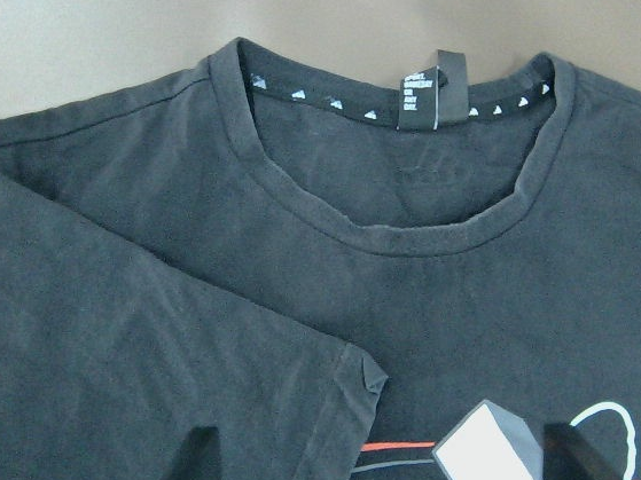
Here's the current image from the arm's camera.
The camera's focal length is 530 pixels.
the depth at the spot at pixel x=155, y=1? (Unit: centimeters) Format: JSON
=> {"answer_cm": 28.7}
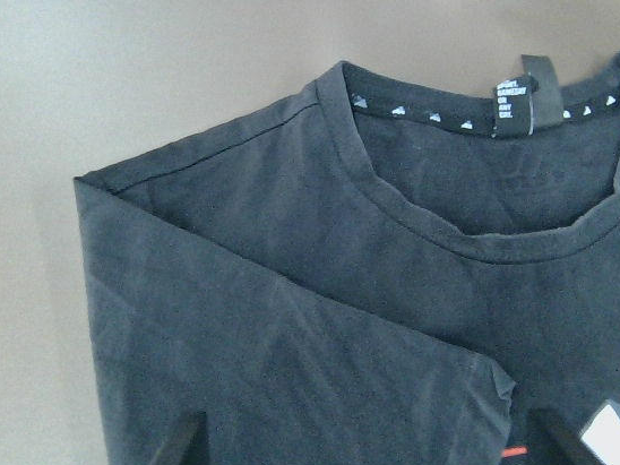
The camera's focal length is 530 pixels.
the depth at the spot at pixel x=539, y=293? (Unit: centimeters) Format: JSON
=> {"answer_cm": 26.3}
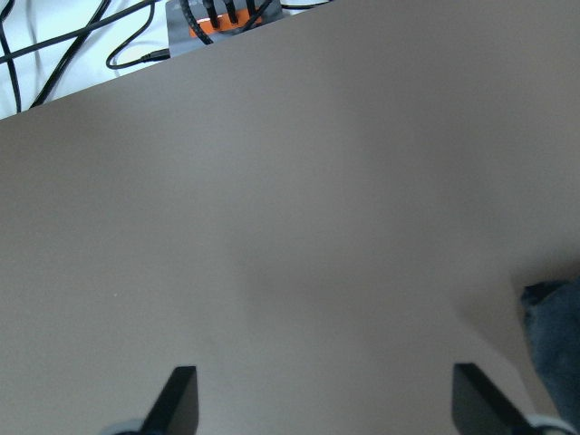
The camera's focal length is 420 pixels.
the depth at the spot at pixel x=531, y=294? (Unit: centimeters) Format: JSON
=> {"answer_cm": 23.5}
